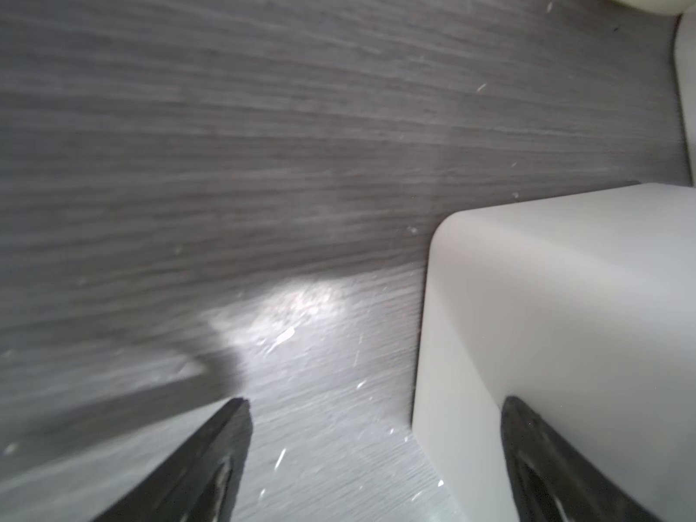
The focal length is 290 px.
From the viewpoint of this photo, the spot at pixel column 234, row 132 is 8 centimeters away.
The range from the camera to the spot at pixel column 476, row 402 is 11 centimeters.
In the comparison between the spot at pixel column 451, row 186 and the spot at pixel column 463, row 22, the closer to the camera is the spot at pixel column 463, row 22.
